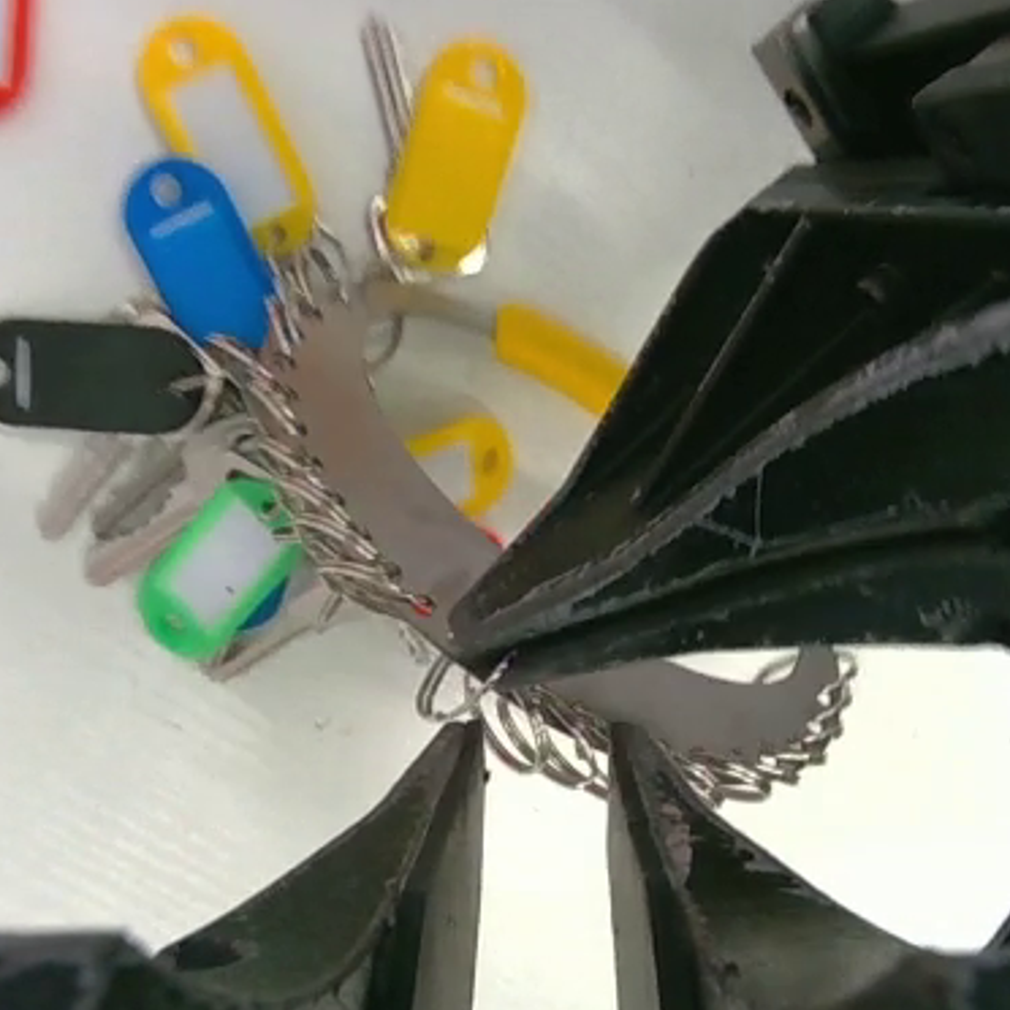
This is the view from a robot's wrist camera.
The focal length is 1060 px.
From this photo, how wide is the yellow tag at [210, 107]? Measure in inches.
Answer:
0.8
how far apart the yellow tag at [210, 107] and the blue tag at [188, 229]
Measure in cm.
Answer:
2.7
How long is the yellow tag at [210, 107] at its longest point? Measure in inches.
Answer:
1.9
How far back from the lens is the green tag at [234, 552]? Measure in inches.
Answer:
8.8
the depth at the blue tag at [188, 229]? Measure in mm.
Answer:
209
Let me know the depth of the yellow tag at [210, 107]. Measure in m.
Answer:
0.213
